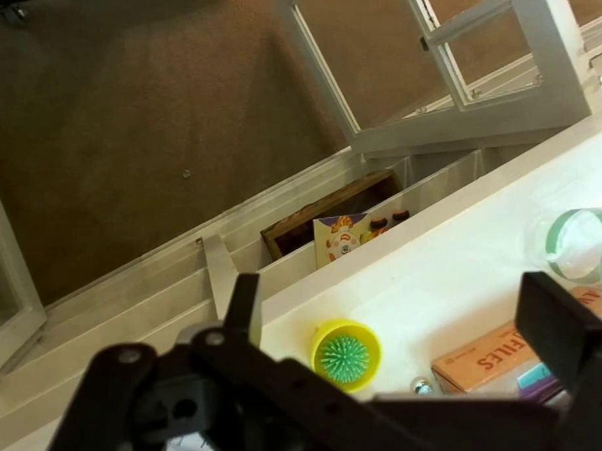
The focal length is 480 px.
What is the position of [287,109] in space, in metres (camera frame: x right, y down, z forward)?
(-0.040, -0.345, 1.424)

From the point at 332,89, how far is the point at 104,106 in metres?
0.624

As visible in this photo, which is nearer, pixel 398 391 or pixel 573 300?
pixel 573 300

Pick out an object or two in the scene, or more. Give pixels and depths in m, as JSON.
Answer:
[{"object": "yellow cup", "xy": [377, 353], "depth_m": 0.380}]

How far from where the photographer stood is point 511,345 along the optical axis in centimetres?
40.2

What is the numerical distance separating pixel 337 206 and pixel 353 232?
17.7 cm

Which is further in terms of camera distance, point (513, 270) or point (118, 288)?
point (118, 288)

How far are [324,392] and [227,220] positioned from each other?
4.227 feet

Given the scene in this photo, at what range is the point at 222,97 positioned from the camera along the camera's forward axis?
1380 mm

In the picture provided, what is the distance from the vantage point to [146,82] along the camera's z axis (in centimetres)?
133.1

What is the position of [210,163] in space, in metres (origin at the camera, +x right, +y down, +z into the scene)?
(-0.262, -0.179, 1.390)

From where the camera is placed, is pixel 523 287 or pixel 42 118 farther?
pixel 42 118

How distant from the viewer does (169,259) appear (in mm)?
1319

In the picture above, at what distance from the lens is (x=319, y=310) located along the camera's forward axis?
390mm

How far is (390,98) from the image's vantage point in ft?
4.778

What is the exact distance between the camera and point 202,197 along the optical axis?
4.576 feet

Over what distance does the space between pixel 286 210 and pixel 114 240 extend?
19.34 inches

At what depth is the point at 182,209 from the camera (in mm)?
1386
